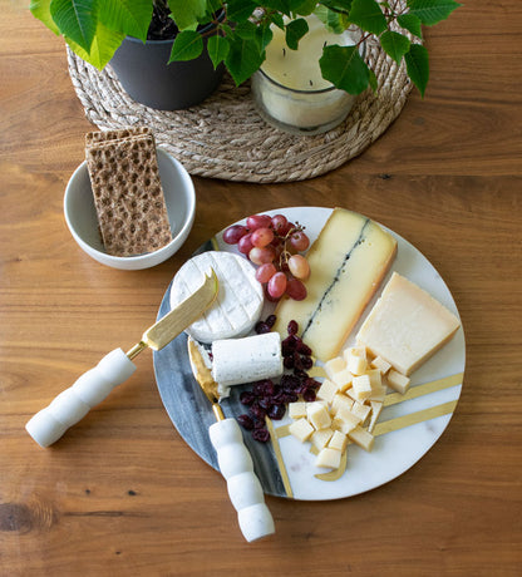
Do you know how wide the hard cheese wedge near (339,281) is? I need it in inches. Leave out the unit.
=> 2.9
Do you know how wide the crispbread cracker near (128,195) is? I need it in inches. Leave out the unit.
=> 2.6
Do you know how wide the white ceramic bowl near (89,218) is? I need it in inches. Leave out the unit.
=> 5.1
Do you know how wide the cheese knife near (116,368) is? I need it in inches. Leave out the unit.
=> 1.1
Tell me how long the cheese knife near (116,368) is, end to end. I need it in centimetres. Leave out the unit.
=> 22.2
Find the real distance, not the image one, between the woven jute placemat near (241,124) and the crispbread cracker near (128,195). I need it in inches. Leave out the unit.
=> 6.3
